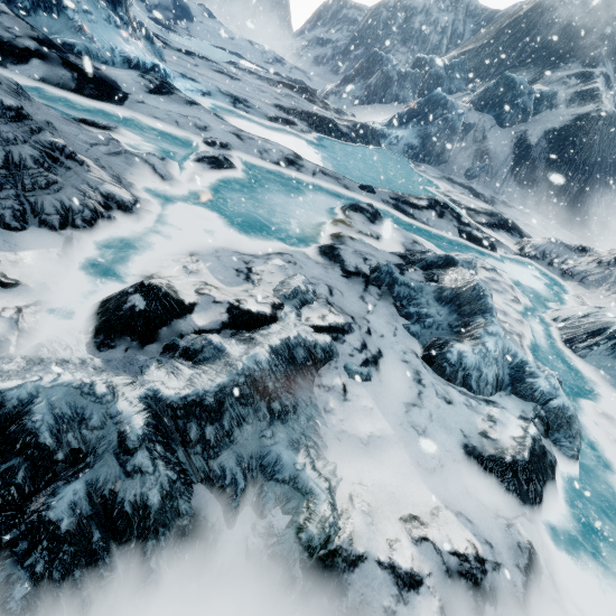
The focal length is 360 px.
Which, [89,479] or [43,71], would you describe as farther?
[43,71]

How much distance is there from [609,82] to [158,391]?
5495 cm

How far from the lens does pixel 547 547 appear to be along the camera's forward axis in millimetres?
4353

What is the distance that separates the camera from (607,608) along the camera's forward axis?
13.7 feet

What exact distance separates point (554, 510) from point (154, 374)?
17.9 feet

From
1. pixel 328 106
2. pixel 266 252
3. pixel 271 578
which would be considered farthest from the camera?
pixel 328 106

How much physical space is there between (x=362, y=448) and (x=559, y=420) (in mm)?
3817

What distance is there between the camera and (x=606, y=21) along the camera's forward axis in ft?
135

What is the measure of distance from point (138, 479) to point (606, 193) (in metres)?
44.4

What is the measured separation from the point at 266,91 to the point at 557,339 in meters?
27.2

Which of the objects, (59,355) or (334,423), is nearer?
(59,355)

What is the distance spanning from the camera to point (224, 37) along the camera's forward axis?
5622 centimetres

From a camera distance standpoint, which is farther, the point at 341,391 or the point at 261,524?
the point at 341,391

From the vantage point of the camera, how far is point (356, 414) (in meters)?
4.68

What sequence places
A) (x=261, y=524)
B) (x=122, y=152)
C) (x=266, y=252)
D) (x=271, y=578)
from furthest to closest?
(x=122, y=152) → (x=266, y=252) → (x=261, y=524) → (x=271, y=578)

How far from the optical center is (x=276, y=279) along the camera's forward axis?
632 centimetres

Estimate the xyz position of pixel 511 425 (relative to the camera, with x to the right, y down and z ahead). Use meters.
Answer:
(3.03, 1.73, 5.35)

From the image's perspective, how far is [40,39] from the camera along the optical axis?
10684mm

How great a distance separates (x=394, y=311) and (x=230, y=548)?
5023mm

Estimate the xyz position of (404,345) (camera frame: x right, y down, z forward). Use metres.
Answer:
(1.74, 0.66, 6.41)

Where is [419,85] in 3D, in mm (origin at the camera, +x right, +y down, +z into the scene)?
(14454, -28820, 45047)

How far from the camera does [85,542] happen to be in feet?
8.50

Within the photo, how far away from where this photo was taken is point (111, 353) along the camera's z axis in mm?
3915
